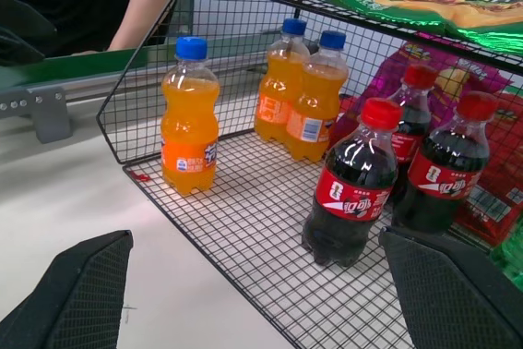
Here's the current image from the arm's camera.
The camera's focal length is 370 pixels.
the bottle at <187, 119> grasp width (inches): 2.1
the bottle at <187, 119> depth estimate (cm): 36.1
